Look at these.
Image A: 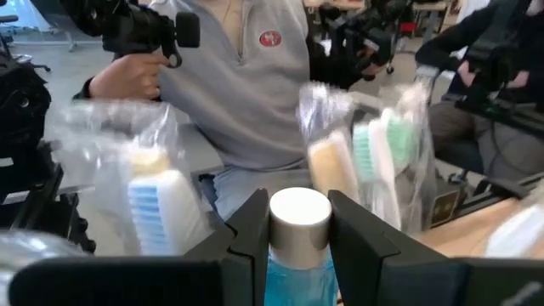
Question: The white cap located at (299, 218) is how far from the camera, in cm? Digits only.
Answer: 8.7

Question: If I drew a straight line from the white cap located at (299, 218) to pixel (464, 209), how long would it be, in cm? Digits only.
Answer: 37.1

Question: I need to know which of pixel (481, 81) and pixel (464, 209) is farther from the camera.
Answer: pixel (481, 81)

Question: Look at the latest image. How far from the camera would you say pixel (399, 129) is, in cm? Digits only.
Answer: 13.5

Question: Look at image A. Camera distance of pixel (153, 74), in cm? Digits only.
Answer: 43.0

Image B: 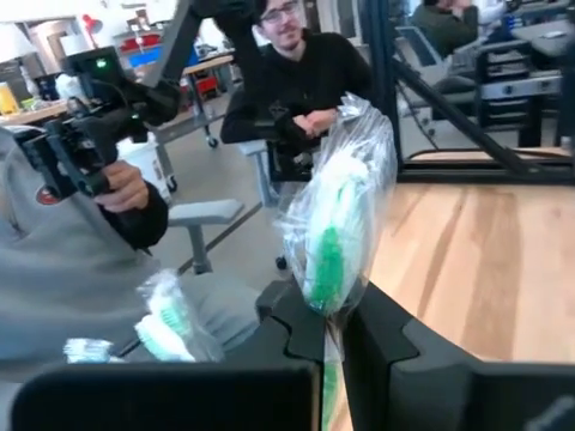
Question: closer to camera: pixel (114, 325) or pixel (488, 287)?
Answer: pixel (488, 287)

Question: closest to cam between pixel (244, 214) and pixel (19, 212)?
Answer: pixel (19, 212)

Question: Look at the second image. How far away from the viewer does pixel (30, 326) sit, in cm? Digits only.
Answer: 66.5

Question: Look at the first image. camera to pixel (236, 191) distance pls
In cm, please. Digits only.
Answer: 70.2

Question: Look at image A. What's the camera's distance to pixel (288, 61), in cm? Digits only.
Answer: 66.8

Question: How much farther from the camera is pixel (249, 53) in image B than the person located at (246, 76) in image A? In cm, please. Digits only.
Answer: 12.3

